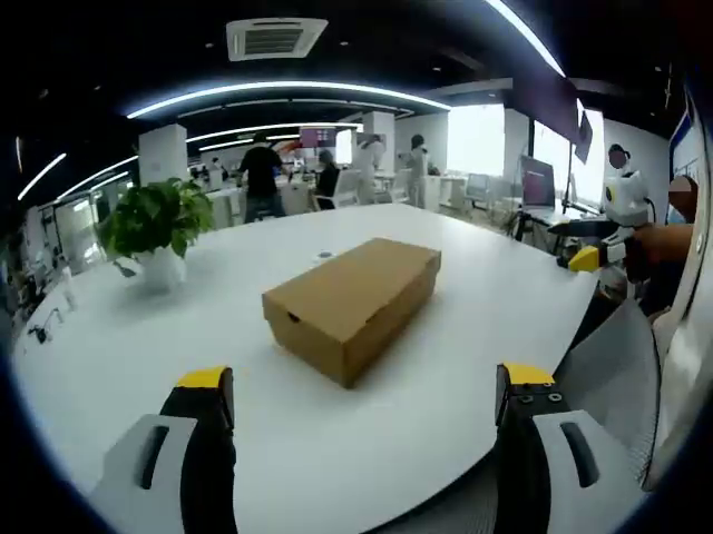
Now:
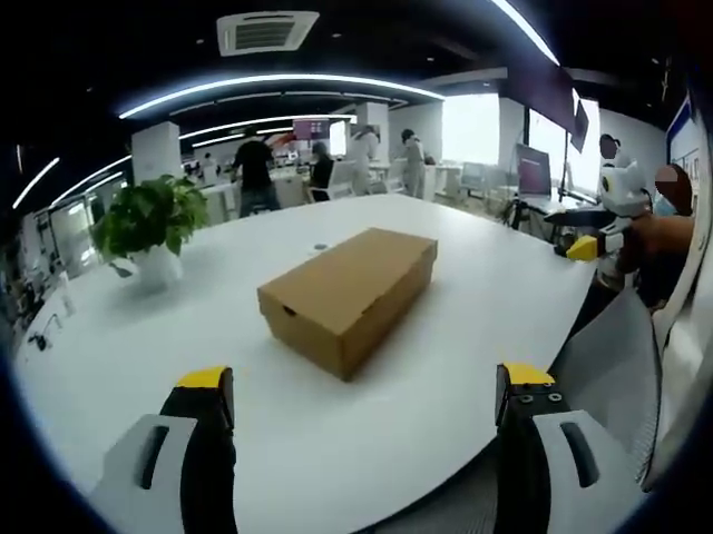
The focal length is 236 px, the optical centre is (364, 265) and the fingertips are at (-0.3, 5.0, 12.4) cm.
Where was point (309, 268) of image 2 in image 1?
[313, 276]
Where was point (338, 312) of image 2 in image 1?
[342, 320]
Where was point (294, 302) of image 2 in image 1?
[298, 308]
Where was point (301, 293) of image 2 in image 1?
[305, 299]
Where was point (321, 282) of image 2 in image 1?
[325, 290]
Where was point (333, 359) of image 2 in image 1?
[336, 366]
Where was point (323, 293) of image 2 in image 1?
[327, 301]
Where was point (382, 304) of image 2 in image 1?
[386, 313]
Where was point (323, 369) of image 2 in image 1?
[326, 376]
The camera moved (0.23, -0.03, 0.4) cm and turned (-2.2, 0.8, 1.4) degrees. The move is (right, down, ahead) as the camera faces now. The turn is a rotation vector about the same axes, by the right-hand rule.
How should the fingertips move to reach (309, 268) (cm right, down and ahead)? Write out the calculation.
Same point in image 1: (313, 276)
Lens distortion: small
Corrected for the turn = (313, 276) rotated by (2.2, -0.8, -1.4) degrees = (310, 268)
Shift in x = 310 − 309 = 1 px, too small to triangulate
Depth by eye ≈ 35.6 cm
Right of the camera ≈ -8.6 cm
Down from the camera ≈ 0.5 cm
Offset = (right, down, depth) − fingertips = (-8.6, 0.5, 35.6) − (-0.3, 5.0, 12.4) = (-8.3, -4.5, 23.2) cm
Between the fingers? no
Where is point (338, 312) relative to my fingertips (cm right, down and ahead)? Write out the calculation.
Same point in image 1: (342, 320)
Lens distortion: small
Corrected for the turn = (342, 320) rotated by (2.2, -0.8, -1.4) degrees = (340, 311)
Shift in x = 340 − 338 = 2 px, too small to triangulate
Depth by eye ≈ 26.2 cm
Right of the camera ≈ -3.0 cm
Down from the camera ≈ 5.4 cm
Offset = (right, down, depth) − fingertips = (-3.0, 5.4, 26.2) − (-0.3, 5.0, 12.4) = (-2.7, 0.4, 13.8) cm
Between the fingers? no
